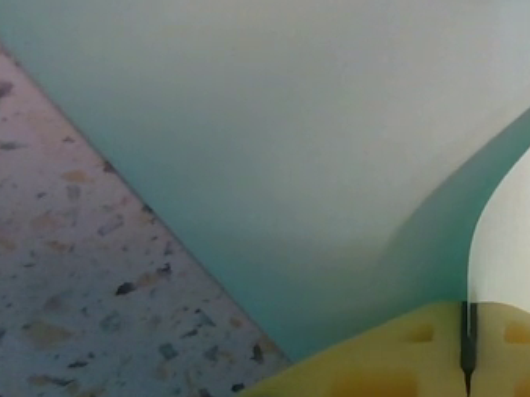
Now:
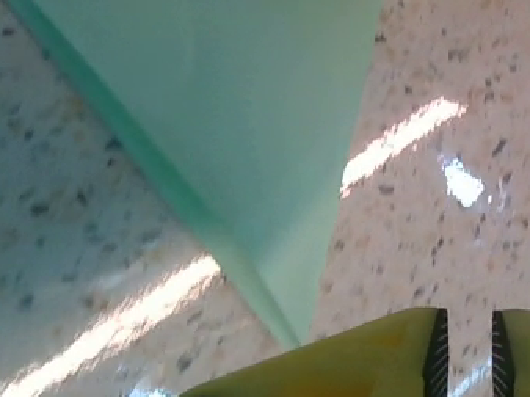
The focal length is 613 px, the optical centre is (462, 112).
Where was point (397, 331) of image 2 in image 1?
on the gripper
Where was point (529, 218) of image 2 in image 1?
out of view
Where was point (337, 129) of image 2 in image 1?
out of view
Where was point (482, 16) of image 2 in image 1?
out of view
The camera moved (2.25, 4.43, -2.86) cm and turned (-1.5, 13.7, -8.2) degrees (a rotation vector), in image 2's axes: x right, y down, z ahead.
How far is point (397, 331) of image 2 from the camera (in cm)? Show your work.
In image 1: it moves with the camera, so can't triangulate
Estimated depth: about 7.9 cm
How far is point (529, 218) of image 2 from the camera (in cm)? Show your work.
In image 1: out of view, so can't triangulate
Estimated depth: about 17.4 cm
